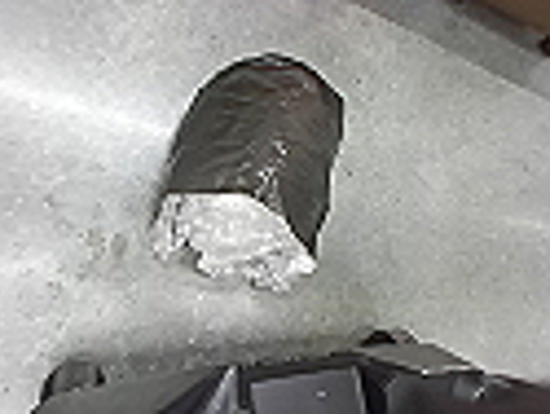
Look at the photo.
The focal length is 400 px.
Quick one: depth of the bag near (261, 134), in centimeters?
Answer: 57.9 cm from the camera.
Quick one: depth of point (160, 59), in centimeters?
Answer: 77.0 cm from the camera.
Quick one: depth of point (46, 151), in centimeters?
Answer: 66.9 cm from the camera.
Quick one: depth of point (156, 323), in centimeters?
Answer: 69.9 cm from the camera.
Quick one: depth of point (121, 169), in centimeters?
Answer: 71.2 cm from the camera.
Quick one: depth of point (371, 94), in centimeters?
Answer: 100.2 cm from the camera.
